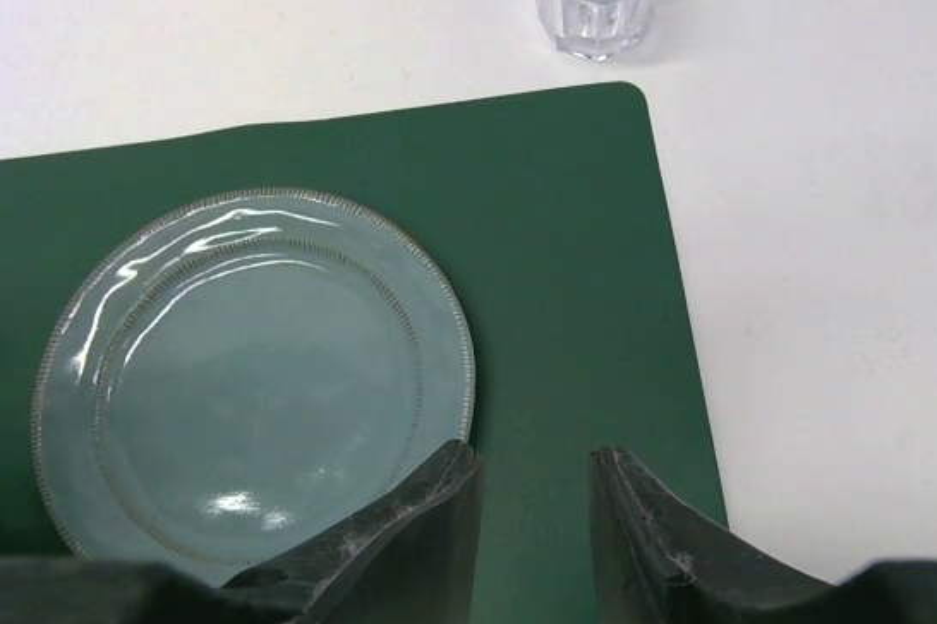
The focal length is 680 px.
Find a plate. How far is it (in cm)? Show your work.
Position in the image: (261, 364)
Opposite edges: (41, 489), (434, 263)
Span in pixels = sqrt((434 - 41)^2 + (489 - 263)^2) = 453 px
Real span ≈ 21.9 cm
Depth = focal length * real span / span in pixels = 680 * 21.9 / 453 = 32.9 cm
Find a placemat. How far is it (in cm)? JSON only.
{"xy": [532, 192], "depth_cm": 37.6}
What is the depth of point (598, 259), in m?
0.366
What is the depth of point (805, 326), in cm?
35.6
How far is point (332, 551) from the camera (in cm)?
8.5
